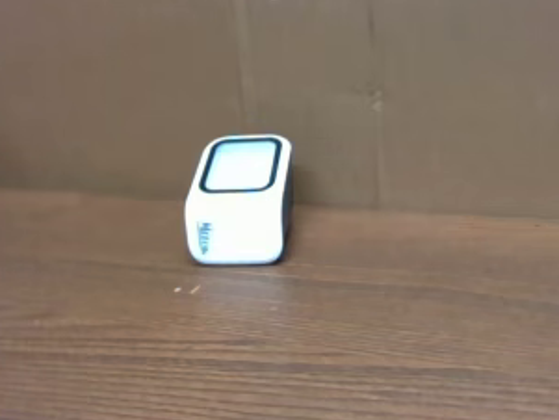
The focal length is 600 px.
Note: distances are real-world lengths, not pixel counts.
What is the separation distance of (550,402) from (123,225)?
48.0 centimetres

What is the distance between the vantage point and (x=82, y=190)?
2.665 ft

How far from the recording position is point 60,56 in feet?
2.444

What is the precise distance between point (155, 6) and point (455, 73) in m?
0.329

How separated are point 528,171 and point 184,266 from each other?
0.343 meters

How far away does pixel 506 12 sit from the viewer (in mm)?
531

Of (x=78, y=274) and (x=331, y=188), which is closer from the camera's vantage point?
(x=78, y=274)

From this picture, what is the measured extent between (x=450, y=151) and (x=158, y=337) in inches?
13.17

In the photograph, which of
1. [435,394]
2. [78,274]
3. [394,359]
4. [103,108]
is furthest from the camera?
[103,108]

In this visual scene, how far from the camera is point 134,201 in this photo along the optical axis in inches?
29.29

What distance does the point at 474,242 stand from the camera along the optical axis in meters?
0.554

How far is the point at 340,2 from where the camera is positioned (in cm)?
58.6

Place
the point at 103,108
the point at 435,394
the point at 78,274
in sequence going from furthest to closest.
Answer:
the point at 103,108, the point at 78,274, the point at 435,394

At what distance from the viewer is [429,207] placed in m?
0.629

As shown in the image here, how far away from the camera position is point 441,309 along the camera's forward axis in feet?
1.501

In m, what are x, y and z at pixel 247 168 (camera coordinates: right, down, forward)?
(-0.029, -0.039, 0.581)

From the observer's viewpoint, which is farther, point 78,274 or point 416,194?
point 416,194

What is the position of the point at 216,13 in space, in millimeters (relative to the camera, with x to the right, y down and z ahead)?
(-64, -204, 643)

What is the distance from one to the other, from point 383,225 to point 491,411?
0.280m

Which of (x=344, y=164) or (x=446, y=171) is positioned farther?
(x=344, y=164)

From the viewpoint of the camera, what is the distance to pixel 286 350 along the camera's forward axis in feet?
1.414

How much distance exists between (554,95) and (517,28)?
70 mm

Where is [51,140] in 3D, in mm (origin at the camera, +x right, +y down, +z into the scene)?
(-293, -89, 804)
